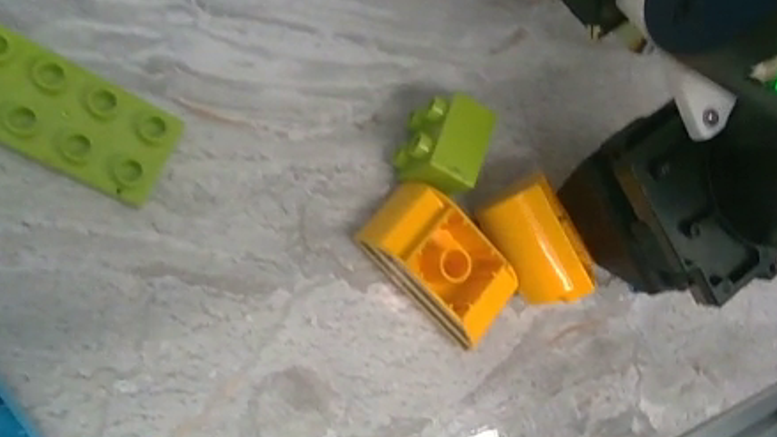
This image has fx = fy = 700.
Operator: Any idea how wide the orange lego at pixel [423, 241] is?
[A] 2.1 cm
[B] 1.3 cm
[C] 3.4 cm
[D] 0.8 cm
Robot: C
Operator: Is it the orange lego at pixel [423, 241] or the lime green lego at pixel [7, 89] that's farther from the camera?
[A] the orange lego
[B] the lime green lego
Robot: A
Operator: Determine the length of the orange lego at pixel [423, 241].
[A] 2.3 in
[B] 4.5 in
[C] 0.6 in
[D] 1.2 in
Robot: A
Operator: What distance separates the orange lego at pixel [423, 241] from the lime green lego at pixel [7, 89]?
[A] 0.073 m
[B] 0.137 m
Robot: B
